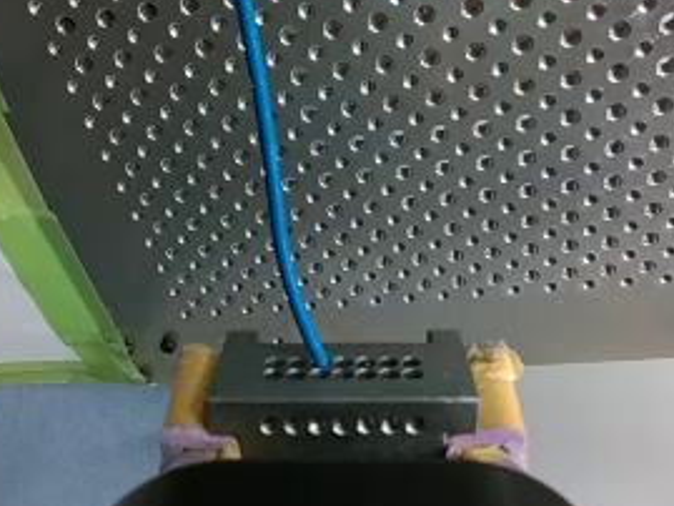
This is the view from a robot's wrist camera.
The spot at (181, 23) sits 34cm from the camera.
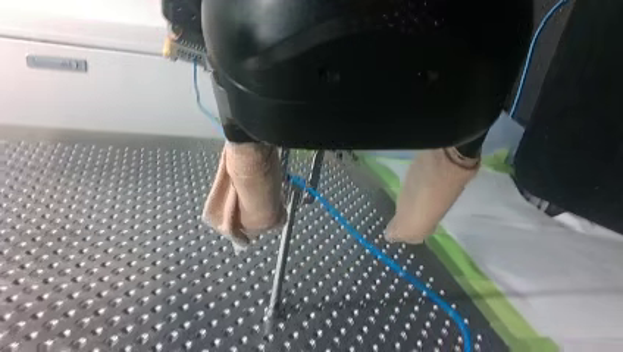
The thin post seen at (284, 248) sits 34cm from the camera.
